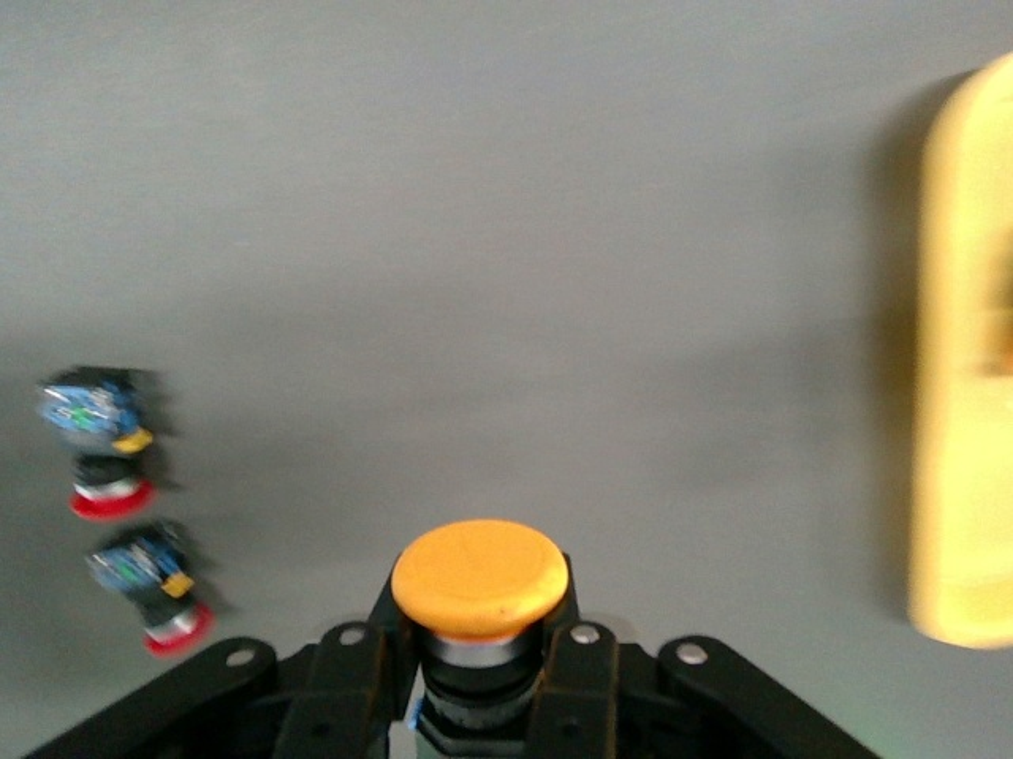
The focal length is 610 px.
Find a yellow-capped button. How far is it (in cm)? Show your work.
Pixel: (480, 576)
Opposite edges: (391, 580), (569, 580)
Apparent size = 569 - 391 = 178 px
Physical size ≈ 3.9 cm
Depth = focal length * physical size / apparent size = 610 * 3.9 / 178 = 13.4 cm
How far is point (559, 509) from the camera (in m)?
0.367
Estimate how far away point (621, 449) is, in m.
0.350
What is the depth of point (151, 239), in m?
0.303
